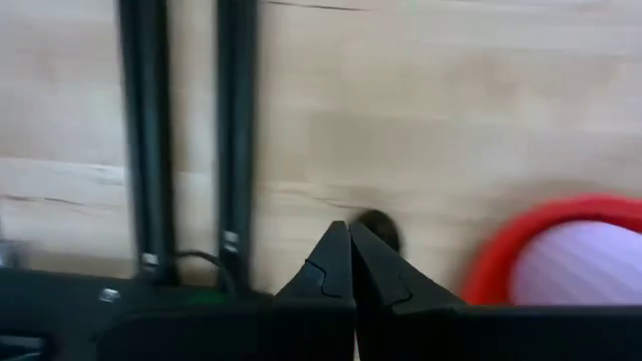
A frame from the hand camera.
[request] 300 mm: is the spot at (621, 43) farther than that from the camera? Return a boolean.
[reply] false
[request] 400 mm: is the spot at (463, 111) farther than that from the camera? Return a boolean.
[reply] false
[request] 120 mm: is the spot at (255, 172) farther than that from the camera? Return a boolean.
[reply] true
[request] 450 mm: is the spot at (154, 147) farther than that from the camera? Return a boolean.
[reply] false
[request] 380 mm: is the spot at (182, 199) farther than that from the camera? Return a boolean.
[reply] false
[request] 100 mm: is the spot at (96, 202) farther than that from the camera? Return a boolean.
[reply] true
